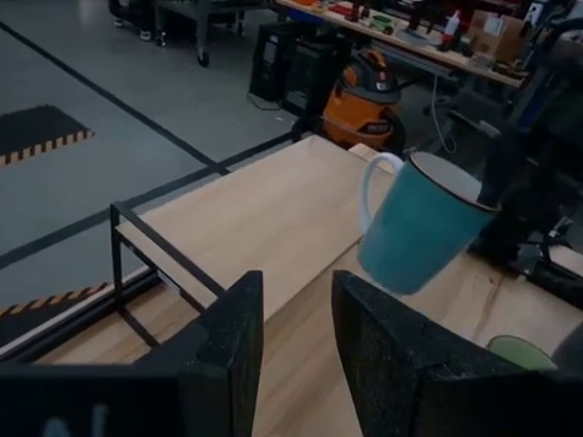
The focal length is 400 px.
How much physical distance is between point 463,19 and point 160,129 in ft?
7.317

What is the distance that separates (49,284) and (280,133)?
183.7 cm

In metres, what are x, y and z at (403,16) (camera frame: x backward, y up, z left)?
(-3.141, 1.568, -0.861)

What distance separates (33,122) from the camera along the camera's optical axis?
7.659ft

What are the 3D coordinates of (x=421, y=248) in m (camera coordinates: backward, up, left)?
(-0.368, -0.027, -0.117)

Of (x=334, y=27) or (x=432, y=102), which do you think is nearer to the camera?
(x=334, y=27)

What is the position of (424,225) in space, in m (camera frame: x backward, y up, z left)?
(-0.355, -0.006, -0.115)

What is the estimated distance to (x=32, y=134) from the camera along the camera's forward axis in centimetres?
222.9

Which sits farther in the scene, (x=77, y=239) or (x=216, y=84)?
(x=216, y=84)

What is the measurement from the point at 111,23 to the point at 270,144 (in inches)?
103.87

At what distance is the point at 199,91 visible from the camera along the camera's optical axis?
10.348ft

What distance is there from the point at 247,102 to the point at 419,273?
117.37 inches

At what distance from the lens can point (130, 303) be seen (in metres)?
0.527

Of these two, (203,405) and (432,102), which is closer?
(203,405)

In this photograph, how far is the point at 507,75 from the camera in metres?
2.436

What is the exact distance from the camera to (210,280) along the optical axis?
362 millimetres

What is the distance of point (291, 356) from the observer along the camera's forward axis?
1.710ft

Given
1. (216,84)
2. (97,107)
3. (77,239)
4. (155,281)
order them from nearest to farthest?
(155,281), (77,239), (97,107), (216,84)

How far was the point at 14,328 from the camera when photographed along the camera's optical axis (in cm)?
132.3

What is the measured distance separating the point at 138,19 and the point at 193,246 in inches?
165.37

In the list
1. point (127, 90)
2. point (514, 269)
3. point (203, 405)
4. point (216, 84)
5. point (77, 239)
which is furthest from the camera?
point (216, 84)

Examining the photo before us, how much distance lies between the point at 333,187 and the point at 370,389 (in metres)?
0.512

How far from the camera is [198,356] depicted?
0.061m
